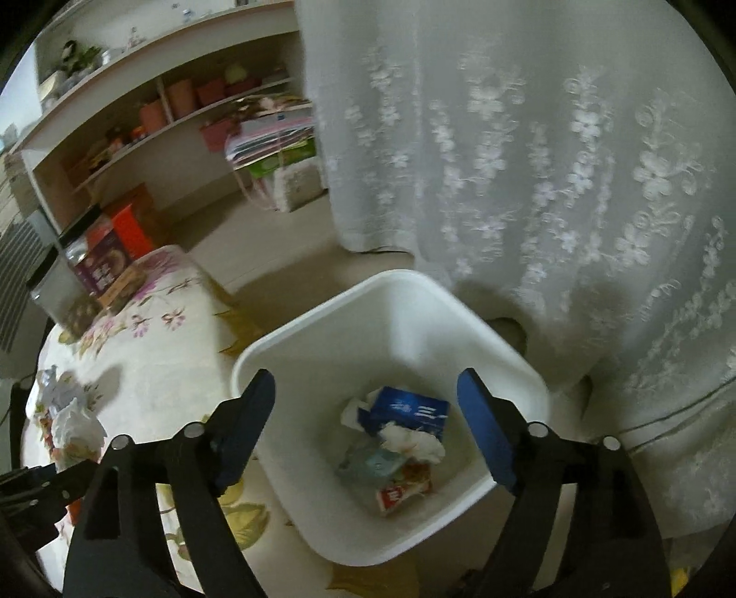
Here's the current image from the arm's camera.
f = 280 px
- I need to know if the spot at (276, 75) is closer than 2 meters to the camera.
- Yes.
- How far does the spot at (283, 460) lie from the point of view of this shot? [m]
- 0.208 meters.
- I'd like to know which is nearer the camera: the spot at (468, 405) or the spot at (480, 190).
- The spot at (468, 405).
- What distance is the spot at (423, 509) from the camera at? [m]
- 0.312 meters.
- Between the spot at (161, 493) and the spot at (280, 194), what's closest to the camera?
- The spot at (161, 493).
